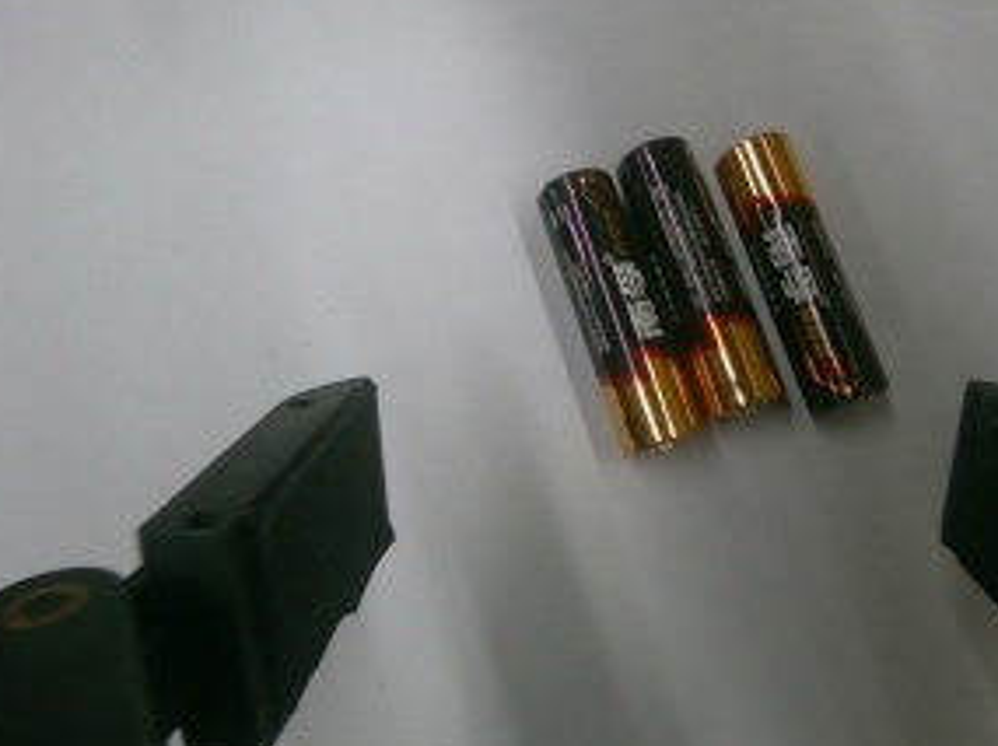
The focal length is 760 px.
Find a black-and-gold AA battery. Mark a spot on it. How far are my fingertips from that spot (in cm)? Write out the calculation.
Where the fingertips would meet: pixel (664, 447), depth: about 11.2 cm
Black-and-gold AA battery: pixel (779, 218), depth: about 12.9 cm
Forward = object depth - fingertip depth = 12.9 - 11.2 = 1.7 cm
Right of the fingertips: about 2.1 cm
Down from the fingertips: about -3.8 cm
Total distance = sqrt(forward^2 + right^2 + down^2) = sqrt(1.7^2 + 2.1^2 + (-3.8)^2) = 4.7 cm
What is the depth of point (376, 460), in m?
0.095
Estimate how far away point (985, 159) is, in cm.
14.6
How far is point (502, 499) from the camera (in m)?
0.134
